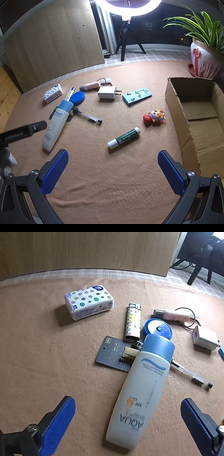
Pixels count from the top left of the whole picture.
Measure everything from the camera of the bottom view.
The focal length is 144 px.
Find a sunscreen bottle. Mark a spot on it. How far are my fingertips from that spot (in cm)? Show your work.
Where the fingertips would meet: at (127, 395), depth ≈ 13.1 cm
Sunscreen bottle: at (141, 394), depth ≈ 15.5 cm
Forward = object depth - fingertip depth = 15.5 - 13.1 = 2.4 cm
Right of the fingertips ≈ 1.5 cm
Down from the fingertips ≈ 0.6 cm
Straight-line distance = sqrt(forward^2 + right^2 + down^2) = sqrt(2.4^2 + 1.5^2 + 0.6^2) = 2.9 cm
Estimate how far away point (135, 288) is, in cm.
30.0
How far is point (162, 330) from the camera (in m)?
0.232
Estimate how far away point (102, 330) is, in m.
0.225
